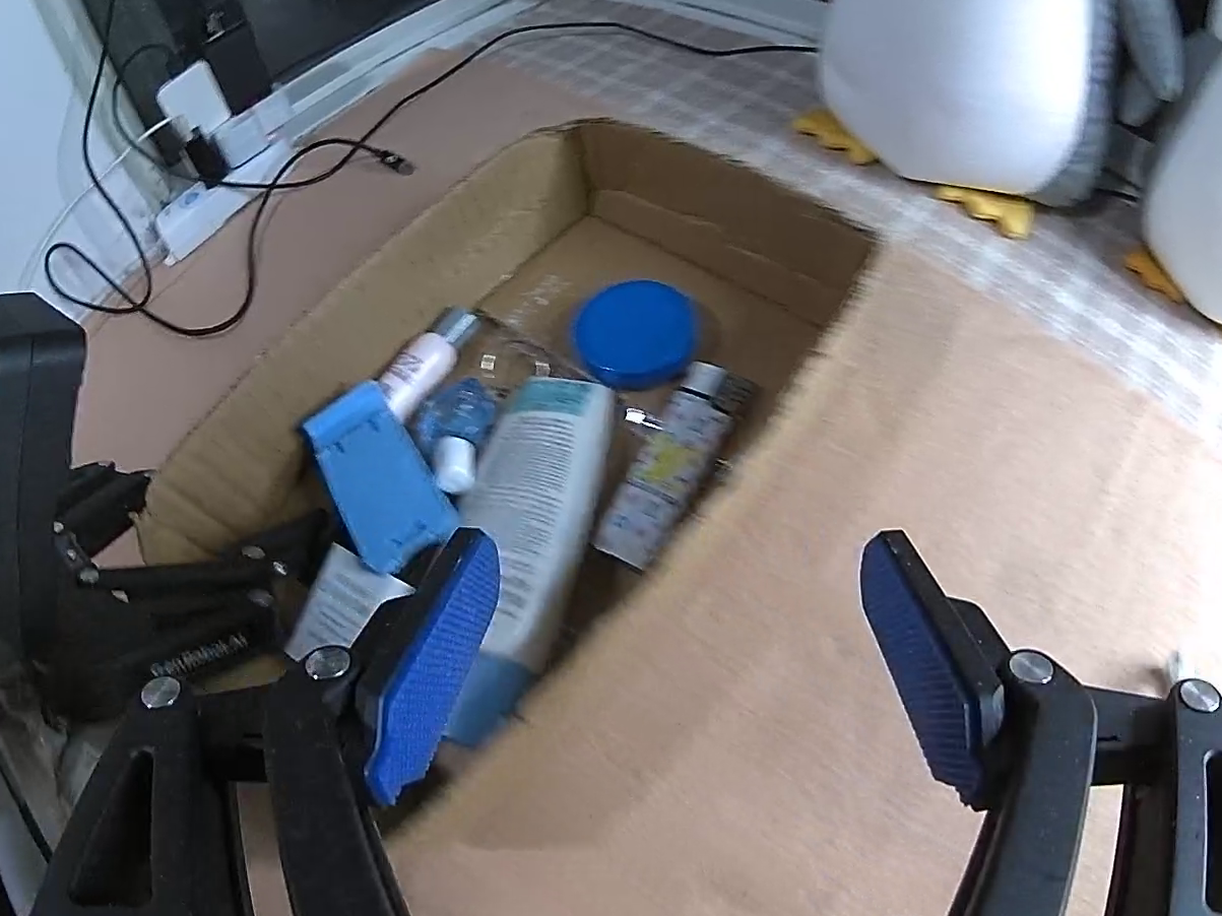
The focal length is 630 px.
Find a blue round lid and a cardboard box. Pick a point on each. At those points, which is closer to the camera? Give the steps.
Blue round lid: at (638, 329), depth ≈ 24.5 cm
Cardboard box: at (512, 198), depth ≈ 27.2 cm
Comparison: 24.5 < 27.2
Closer to the camera: blue round lid
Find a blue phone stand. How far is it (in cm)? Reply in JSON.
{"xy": [381, 473], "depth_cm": 20.5}
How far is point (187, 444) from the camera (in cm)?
18.2
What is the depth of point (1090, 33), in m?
0.218
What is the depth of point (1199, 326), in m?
0.256
